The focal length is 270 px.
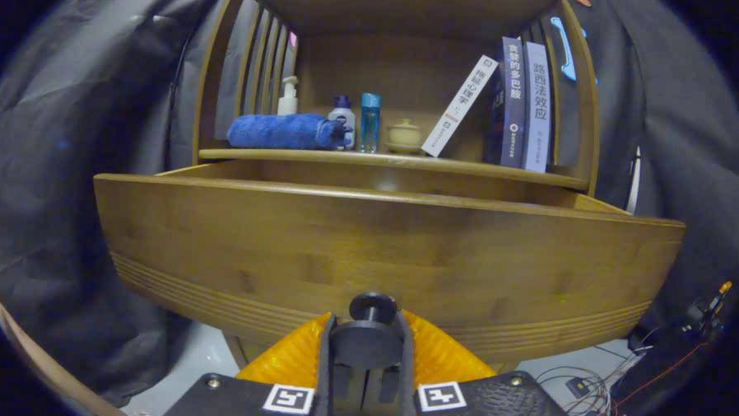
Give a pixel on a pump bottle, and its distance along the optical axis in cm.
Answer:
(287, 96), 52.3 cm

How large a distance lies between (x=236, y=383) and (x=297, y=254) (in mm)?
89

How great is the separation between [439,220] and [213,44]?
411 millimetres

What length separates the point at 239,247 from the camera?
146mm

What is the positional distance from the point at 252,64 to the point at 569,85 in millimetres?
845

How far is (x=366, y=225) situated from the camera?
0.134 metres

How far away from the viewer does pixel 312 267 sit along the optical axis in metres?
0.143

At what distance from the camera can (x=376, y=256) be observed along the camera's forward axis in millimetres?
138

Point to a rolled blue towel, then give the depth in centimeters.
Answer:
(285, 131), 35.3 centimeters

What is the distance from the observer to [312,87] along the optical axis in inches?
23.84

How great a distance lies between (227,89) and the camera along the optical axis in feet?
2.106

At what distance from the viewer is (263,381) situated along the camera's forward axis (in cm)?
7.1

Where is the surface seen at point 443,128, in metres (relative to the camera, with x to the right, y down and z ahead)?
(0.127, -0.159, 0.438)

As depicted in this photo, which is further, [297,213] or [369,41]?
[369,41]

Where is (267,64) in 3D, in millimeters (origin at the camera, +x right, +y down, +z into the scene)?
(-214, -348, 465)

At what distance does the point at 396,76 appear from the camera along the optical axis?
1.899 feet

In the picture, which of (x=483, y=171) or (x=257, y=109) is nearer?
(x=483, y=171)

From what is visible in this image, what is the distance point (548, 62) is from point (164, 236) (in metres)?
0.574

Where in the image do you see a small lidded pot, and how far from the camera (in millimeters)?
(404, 135), 504 millimeters

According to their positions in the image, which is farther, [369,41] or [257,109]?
[369,41]
